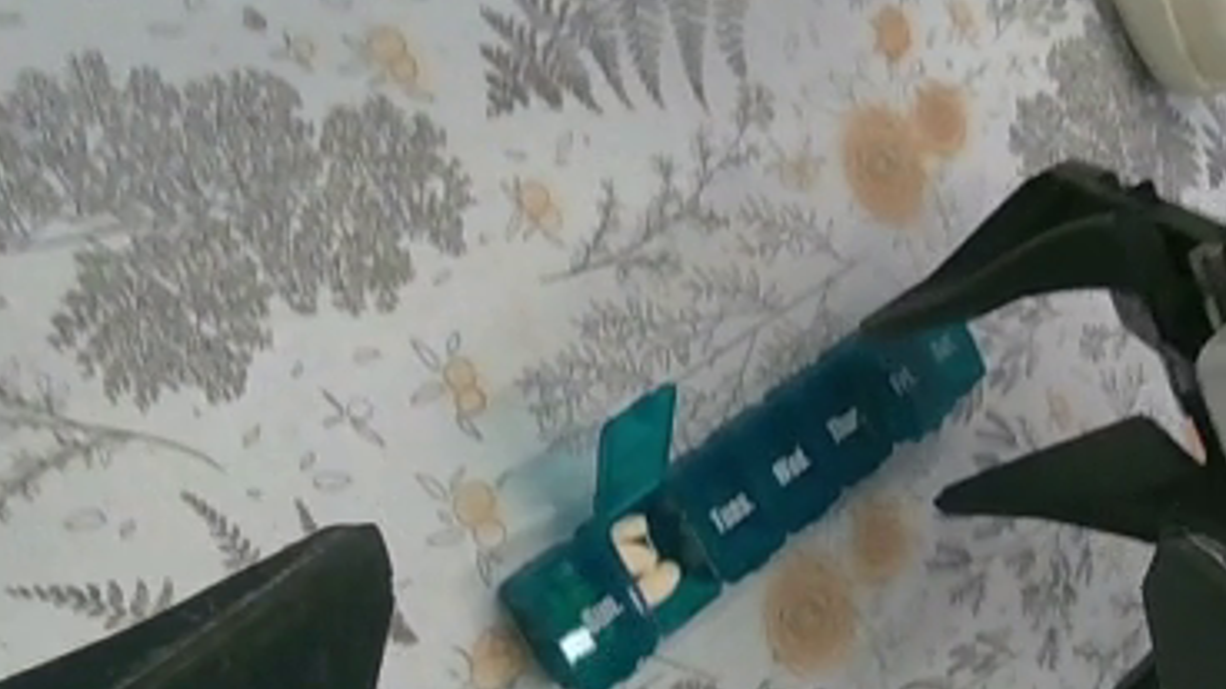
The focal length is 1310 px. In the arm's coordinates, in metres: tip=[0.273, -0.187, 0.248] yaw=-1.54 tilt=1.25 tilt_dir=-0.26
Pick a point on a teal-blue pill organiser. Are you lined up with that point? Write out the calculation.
Teal-blue pill organiser: pixel (684, 524)
Where the gripper would land, going straight down: (186, 655)
Gap right in the picture ≈ 0.128 m
Gap up in the picture ≈ 0.044 m
Picture right, in the arm's axes = (cos(yaw), sin(yaw)) = (cos(-1.54), sin(-1.54)) = (0.031, -1.000)
Picture up, in the arm's axes = (-sin(yaw), cos(yaw)) = (1.000, 0.031)
Move = gap right · picture right + gap up · picture up = 0.128 · (0.031, -1.000) + 0.044 · (1.000, 0.031) = (0.048, -0.127) m
Target = tip + move = (0.273, -0.187) + (0.048, -0.127) = (0.321, -0.314) m
Distance to move = √(0.048² + (-0.127)²) = 0.136 m
Lined up (within 0.02 m)? 0.136 ≥ 0.02, so no
